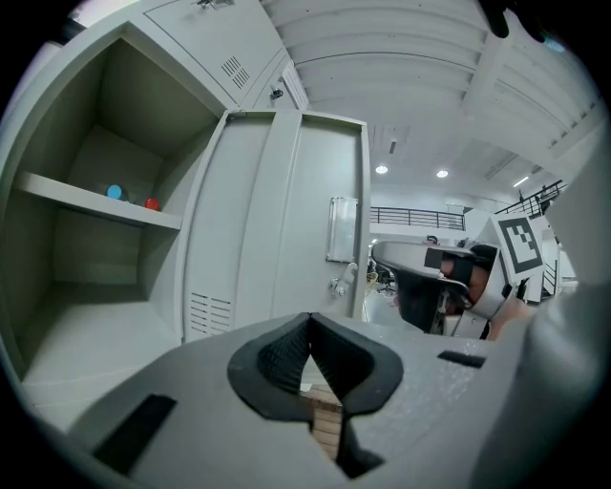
<question>depth check: the spot at (271, 267) beyond the spot at (354, 336)? Yes or no?</question>
<answer>yes</answer>
<question>How far is the spot at (271, 173) from me, looking through this camera (cm)? A rough figure will do. Write numbers in words.</question>
<answer>nineteen centimetres</answer>
<question>What depth does the camera see the spot at (311, 270) at (cm)? A rough figure will do. Write numbers in words.</question>
<answer>nineteen centimetres</answer>
